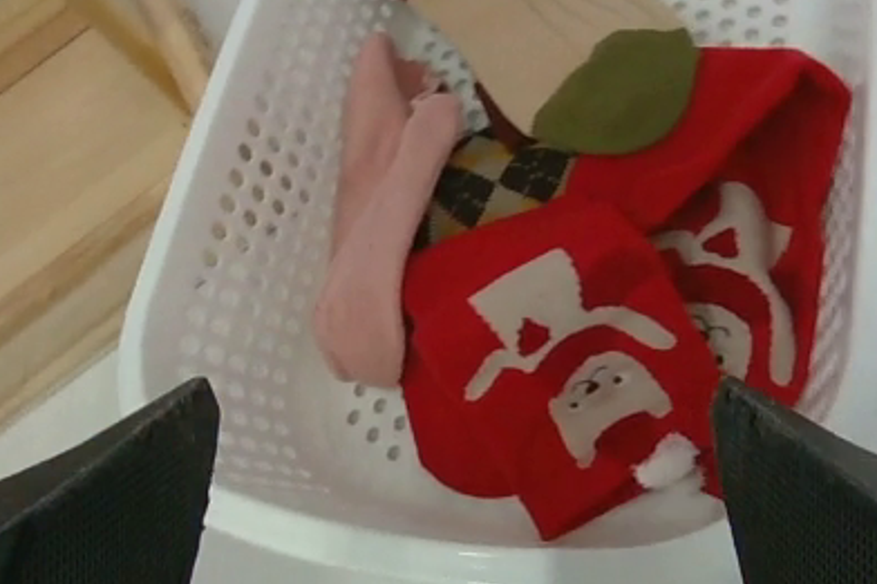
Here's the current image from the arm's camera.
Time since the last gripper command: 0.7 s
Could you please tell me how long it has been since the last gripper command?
It has been 0.7 s since the last gripper command.
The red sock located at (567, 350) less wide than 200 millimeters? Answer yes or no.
Yes.
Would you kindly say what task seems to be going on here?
The gripper seems to be sorting or handling laundry.
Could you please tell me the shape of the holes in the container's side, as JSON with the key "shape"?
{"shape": "round"}
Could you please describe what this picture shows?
A white plastic basket with holes in its sides holds several socks and other pieces of fabric in red, pink, beige, green and a checked pattern, with two dark gripper fingers in the foreground.
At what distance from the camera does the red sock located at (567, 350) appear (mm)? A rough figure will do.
278
